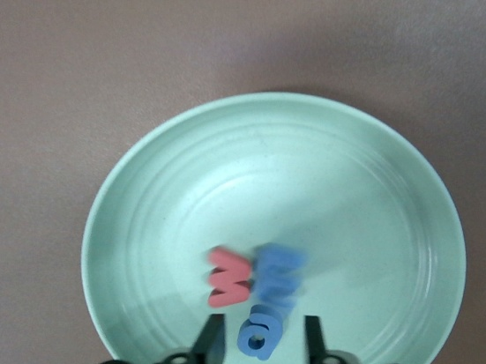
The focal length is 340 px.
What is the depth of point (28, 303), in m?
0.21
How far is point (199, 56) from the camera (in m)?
0.17
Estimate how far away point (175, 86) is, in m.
0.17
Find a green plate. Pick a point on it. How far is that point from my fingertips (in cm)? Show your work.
Where the fingertips would meet: at (263, 344), depth ~ 16.4 cm
Green plate: at (250, 171), depth ~ 18.1 cm
Ahead = object depth - fingertip depth = 18.1 - 16.4 = 1.7 cm
Right of the fingertips ~ -0.8 cm
Down from the fingertips ~ -8.5 cm
Distance = sqrt(ahead**2 + right**2 + down**2) = sqrt(1.7**2 + (-0.8)**2 + (-8.5)**2) = 8.7 cm
